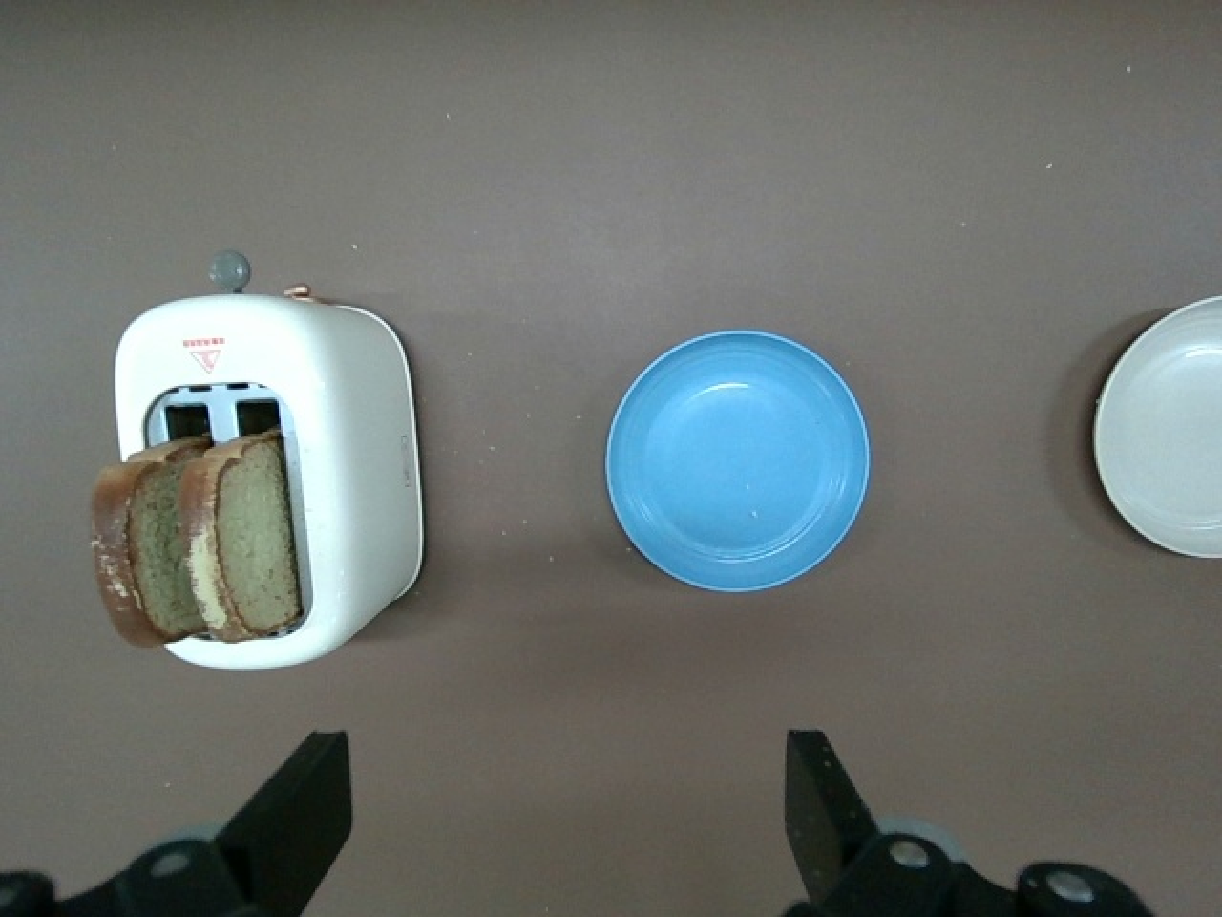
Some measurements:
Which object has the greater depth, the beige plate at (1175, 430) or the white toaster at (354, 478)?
That's the beige plate.
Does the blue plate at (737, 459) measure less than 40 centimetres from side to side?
Yes
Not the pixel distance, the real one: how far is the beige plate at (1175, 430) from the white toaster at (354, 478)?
Estimated: 59.8 centimetres.
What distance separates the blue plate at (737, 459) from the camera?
Close to 57.5 centimetres.
